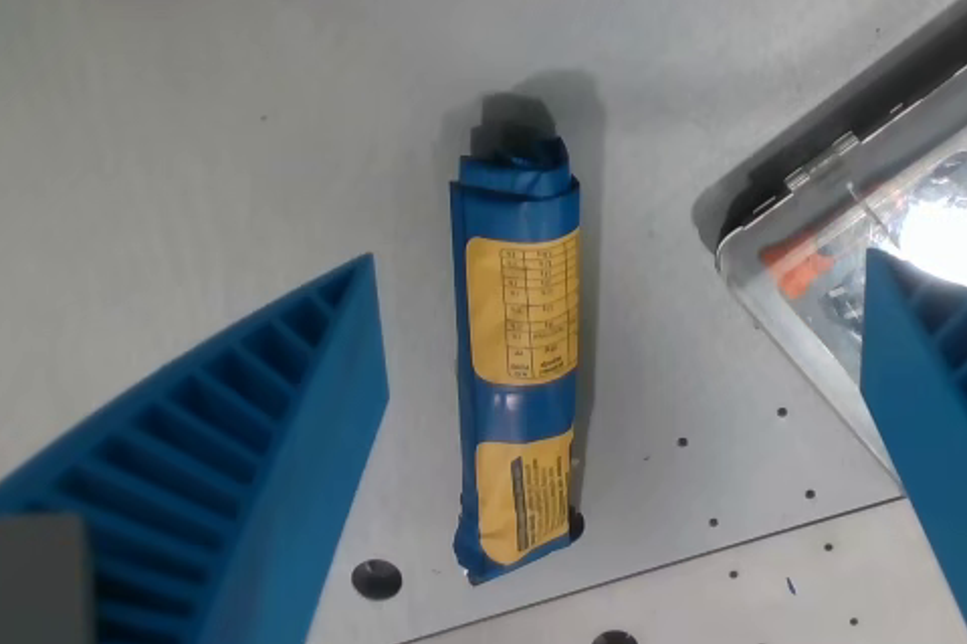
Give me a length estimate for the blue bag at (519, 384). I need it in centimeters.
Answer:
About 15 cm
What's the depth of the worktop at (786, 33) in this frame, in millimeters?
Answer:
About 363 mm
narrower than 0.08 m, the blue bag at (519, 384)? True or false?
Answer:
True
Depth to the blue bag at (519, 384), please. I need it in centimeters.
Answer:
About 38 cm
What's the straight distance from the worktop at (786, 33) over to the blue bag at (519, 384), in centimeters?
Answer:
About 13 cm
